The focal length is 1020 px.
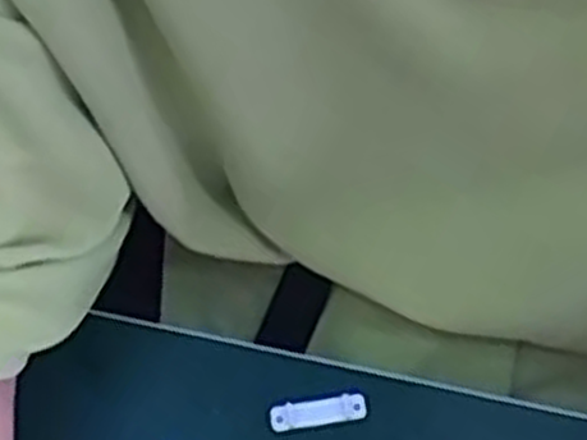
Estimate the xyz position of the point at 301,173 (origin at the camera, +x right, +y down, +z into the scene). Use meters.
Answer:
(0.003, -0.016, 0.357)

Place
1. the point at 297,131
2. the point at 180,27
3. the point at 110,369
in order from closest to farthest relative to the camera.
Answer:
1. the point at 180,27
2. the point at 297,131
3. the point at 110,369

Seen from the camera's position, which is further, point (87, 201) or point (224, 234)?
point (224, 234)

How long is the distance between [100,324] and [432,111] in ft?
0.533

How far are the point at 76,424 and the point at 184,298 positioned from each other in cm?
11.2

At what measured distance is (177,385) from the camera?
1.323 feet

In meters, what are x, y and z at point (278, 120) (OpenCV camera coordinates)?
(-0.005, -0.032, 0.334)

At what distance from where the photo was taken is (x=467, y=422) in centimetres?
39.7

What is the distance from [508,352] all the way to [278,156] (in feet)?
0.506

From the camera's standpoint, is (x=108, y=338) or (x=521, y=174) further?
(x=108, y=338)

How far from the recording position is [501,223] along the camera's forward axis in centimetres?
34.9

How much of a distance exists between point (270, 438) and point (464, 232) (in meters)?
0.115

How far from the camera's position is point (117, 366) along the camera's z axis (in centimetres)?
40.1

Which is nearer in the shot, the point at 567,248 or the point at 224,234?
the point at 567,248

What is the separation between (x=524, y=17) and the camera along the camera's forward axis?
28.1cm

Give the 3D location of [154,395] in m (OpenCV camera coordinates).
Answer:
(-0.055, 0.069, 0.401)

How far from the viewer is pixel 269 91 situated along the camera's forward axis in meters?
0.322

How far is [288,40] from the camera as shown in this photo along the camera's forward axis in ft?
0.997

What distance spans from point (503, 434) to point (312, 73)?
0.169m

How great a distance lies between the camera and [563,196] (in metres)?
0.327

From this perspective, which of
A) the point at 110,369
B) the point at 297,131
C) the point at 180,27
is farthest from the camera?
the point at 110,369

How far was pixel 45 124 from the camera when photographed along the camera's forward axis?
0.307 m

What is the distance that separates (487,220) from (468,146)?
3.6 centimetres
